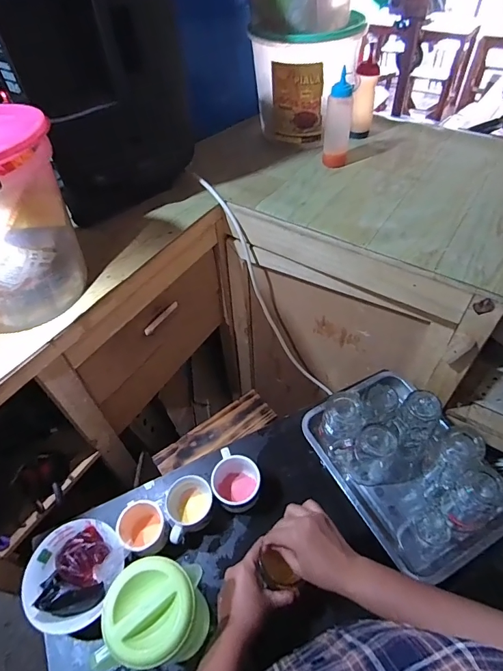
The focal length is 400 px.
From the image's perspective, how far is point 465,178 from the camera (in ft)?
2.87

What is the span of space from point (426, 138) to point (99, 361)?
3.131ft

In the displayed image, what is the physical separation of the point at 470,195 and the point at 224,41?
671 millimetres

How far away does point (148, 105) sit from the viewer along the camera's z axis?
705 mm

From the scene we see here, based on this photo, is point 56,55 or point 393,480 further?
point 393,480

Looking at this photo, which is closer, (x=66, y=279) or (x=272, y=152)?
(x=66, y=279)

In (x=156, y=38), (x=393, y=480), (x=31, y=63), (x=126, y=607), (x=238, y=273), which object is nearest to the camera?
(x=126, y=607)

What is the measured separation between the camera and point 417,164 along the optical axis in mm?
907

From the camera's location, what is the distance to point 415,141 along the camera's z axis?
992 millimetres

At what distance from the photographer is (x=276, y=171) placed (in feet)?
3.04

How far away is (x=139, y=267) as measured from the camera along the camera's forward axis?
2.403ft

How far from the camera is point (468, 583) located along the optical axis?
1135mm

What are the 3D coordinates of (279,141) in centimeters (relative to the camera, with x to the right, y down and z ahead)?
(7.3, -49.6, 101.5)

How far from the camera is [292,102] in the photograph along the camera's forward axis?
2.930 feet

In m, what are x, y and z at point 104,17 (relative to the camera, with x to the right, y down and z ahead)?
(-0.224, -0.484, 0.604)

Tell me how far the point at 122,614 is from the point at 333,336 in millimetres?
684

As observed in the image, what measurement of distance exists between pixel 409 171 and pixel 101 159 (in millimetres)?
653

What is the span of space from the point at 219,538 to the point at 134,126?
2.467 feet

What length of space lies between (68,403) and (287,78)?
2.633 feet

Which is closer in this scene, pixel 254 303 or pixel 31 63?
pixel 31 63

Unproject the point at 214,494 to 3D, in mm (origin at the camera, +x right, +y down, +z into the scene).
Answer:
(-65, 276, 689)

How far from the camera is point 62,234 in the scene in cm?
61.4

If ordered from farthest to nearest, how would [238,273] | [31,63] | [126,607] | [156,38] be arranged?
[238,273]
[156,38]
[31,63]
[126,607]
